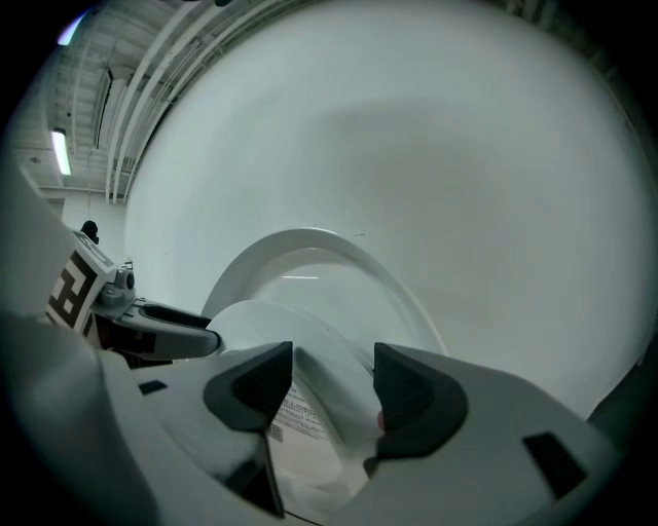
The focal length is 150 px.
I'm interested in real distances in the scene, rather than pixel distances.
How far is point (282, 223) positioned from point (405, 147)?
0.22 meters

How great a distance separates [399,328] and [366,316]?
0.117ft

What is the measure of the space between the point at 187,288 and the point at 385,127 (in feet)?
1.93

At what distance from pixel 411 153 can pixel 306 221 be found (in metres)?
0.18

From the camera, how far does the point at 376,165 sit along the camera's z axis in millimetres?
193

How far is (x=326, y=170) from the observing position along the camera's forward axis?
21.9 centimetres

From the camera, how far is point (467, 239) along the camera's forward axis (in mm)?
148

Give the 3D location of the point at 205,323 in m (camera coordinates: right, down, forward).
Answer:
(-0.167, 0.077, 0.167)

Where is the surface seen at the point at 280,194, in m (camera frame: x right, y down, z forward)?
(-0.086, -0.120, 0.245)

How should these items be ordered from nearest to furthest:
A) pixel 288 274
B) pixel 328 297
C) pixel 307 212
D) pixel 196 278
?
pixel 328 297 < pixel 288 274 < pixel 307 212 < pixel 196 278

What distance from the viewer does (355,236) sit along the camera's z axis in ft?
0.64

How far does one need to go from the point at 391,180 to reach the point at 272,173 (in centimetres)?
20.8

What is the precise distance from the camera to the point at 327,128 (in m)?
0.22

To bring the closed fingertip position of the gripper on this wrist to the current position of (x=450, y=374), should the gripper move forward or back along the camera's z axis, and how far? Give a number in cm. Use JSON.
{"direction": "back", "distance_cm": 6.0}

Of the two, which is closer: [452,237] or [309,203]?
[452,237]

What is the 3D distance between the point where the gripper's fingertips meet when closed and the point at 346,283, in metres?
0.08

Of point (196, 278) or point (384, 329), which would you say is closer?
point (384, 329)

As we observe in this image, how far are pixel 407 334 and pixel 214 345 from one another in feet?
0.64

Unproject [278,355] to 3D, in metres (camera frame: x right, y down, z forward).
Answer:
(-0.030, 0.051, 0.078)

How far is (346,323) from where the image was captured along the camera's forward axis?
0.539 feet

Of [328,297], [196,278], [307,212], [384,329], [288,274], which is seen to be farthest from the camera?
[196,278]

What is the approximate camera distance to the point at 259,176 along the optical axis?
0.27 m

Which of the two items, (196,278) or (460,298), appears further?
(196,278)

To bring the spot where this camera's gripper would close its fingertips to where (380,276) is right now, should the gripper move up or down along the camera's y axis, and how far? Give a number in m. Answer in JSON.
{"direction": "up", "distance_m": 0.041}

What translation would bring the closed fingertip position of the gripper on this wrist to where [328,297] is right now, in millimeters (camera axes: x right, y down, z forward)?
(4, -16, 71)

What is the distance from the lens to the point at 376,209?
0.19 metres

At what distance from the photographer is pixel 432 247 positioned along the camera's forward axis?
0.16 m
